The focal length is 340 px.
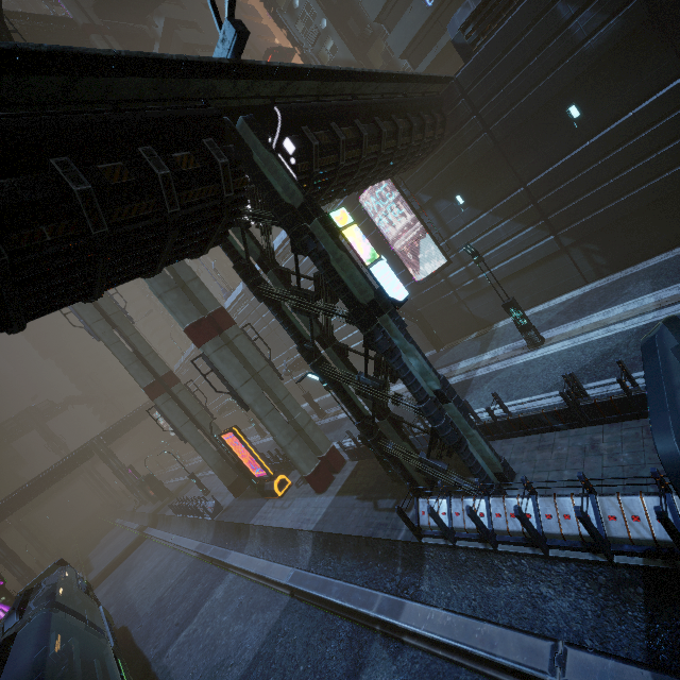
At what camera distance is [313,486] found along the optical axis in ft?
54.3

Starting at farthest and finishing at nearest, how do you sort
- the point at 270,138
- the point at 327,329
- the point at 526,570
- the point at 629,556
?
the point at 327,329, the point at 270,138, the point at 526,570, the point at 629,556

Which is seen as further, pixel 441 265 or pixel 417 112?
pixel 441 265

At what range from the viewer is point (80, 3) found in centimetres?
3084

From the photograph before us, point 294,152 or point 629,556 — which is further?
point 294,152

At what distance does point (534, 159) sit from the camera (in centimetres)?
1586

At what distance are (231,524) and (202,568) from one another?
2.98 m

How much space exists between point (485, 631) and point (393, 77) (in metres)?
16.3

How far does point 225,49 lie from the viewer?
21.3ft

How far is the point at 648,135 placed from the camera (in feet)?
43.9

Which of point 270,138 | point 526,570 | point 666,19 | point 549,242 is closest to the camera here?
point 526,570

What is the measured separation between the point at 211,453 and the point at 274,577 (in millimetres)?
12258

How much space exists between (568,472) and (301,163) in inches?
417

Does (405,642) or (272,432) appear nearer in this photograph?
(405,642)

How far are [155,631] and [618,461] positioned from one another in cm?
2302

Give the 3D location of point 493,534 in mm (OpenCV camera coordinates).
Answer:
(3747, 4758, 8297)

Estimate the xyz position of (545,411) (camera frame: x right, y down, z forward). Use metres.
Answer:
(6.12, 2.13, 10.12)

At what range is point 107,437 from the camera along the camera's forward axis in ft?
160

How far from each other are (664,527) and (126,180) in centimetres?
1041

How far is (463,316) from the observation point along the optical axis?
860 inches

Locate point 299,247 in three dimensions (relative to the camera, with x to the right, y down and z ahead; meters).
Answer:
(-0.98, -2.22, 8.12)

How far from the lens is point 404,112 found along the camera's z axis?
13484mm

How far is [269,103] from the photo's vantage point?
341 inches
